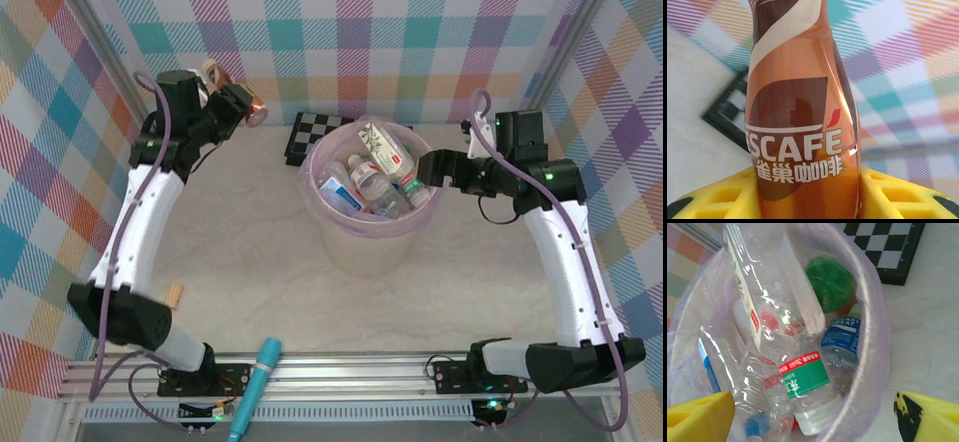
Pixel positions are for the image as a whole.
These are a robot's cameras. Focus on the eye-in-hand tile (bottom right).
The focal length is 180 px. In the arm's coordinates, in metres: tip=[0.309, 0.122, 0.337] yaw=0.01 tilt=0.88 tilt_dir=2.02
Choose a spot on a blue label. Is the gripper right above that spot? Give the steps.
Blue label: at (842, 332)
Spot straight below the gripper: (844, 397)
Error right in the image ≈ -0.013 m
Error up in the image ≈ 0.069 m
Image right, in the arm's axes = (cos(yaw), sin(yaw)) = (cos(0.01), sin(0.01)) = (1.000, 0.010)
Image up, in the arm's axes = (-sin(yaw), cos(yaw)) = (-0.010, 1.000)
Move = error right × image right + error up × image up = -0.013 × (1.000, 0.010) + 0.069 × (-0.010, 1.000) = (-0.014, 0.069) m
Target = tip + move = (0.309, 0.122) + (-0.014, 0.069) = (0.295, 0.191) m
Distance to move = √((-0.014)² + 0.069²) = 0.070 m
Lined up (within 0.02 m)? 0.070 ≥ 0.02, so no
